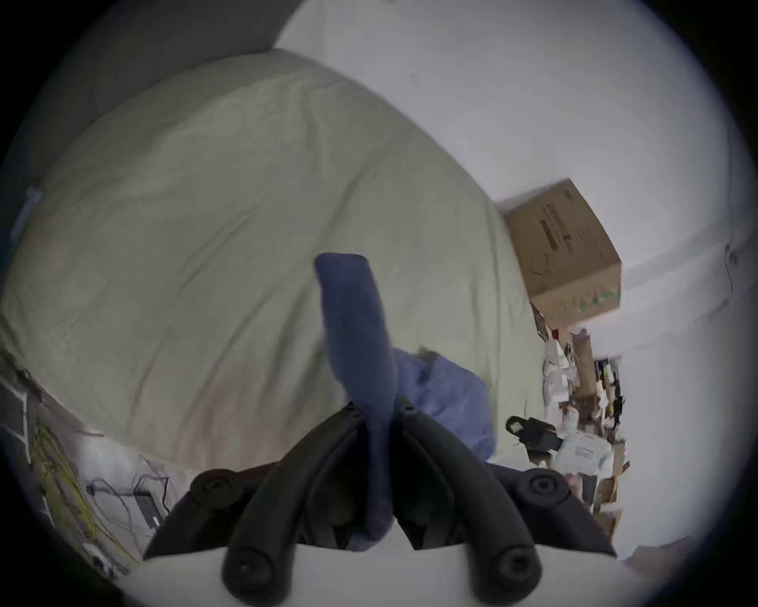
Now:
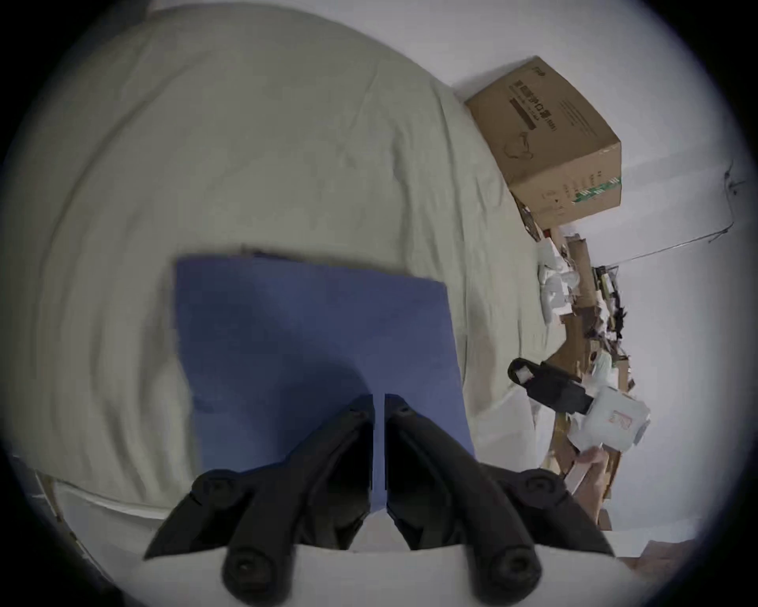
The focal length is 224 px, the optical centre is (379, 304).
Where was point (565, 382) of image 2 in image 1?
[544, 431]
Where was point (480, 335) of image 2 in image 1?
[497, 406]
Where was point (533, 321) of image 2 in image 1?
[535, 403]
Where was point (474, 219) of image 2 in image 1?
[501, 333]
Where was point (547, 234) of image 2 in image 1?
[555, 334]
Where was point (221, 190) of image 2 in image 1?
[401, 314]
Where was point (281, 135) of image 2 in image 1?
[419, 280]
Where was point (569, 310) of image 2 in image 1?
[567, 398]
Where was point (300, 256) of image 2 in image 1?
[430, 354]
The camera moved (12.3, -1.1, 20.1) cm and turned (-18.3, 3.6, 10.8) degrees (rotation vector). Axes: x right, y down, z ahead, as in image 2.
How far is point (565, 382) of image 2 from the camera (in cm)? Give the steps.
Match in image 1: (544, 431)
Lens distortion: too large to triangulate
Depth ≈ 19.6 cm
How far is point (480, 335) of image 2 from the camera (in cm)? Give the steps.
Match in image 1: (497, 406)
Lens distortion: too large to triangulate
Depth ≈ 29.3 cm
